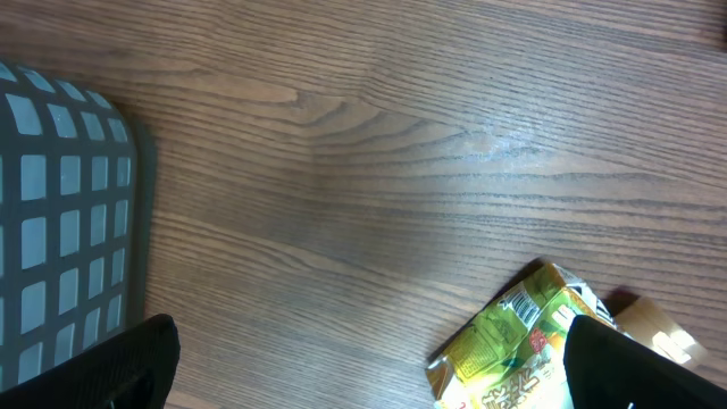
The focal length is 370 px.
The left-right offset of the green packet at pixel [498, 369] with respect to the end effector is 93 mm to the right.
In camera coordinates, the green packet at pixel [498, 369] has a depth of 257 mm.
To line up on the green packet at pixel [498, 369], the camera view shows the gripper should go down.
